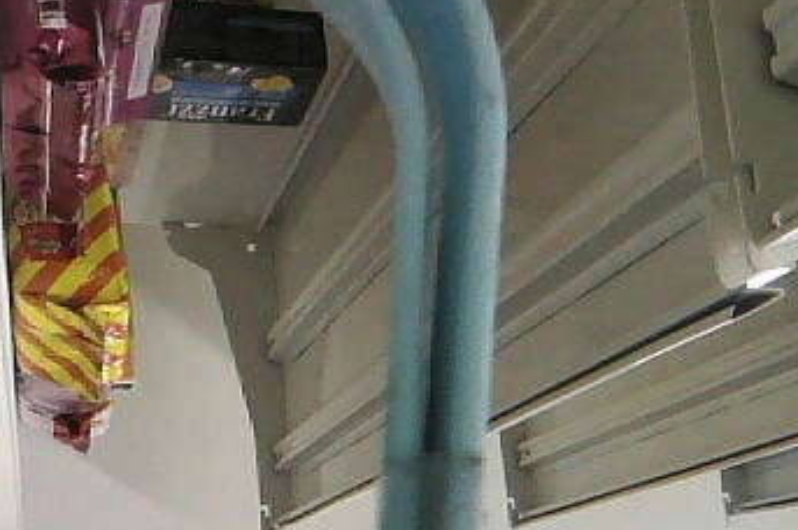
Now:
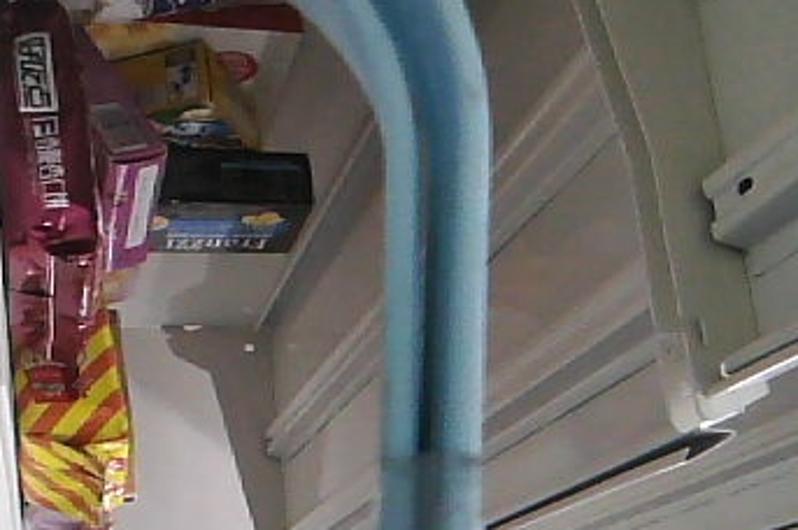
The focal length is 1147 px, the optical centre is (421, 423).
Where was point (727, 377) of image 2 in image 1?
[780, 226]
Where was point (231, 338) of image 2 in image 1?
[233, 236]
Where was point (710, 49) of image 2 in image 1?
out of view
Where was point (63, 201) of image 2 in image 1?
[62, 20]
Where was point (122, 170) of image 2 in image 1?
[124, 5]
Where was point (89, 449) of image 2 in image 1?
[87, 311]
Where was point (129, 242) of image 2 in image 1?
[130, 93]
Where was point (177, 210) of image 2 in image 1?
[182, 70]
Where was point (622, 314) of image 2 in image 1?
[661, 172]
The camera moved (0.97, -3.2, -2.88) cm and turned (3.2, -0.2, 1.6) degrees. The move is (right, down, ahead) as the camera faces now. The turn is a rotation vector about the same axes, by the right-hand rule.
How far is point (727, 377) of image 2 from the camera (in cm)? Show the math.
In image 1: (780, 226)
Lens distortion: small
Corrected for the turn = (780, 226) rotated by (-3.2, 0.2, -1.6) degrees = (777, 281)
Parallax in y = 281 - 377 = -96 px
Pixels from centre = 281 - 423 = -142 px
Depth = (focal length * move down - pixels from centre * move ahead) / parallax = (1147 * (-3.2) - (-142) * (-2.88)) / (-96) = (-3670.4 - 408.96) / (-96) = -4079.36 / (-96) = 42.5 cm
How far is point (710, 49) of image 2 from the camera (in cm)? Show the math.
In image 1: out of view, so can't triangulate
Estimated depth: about 46.3 cm
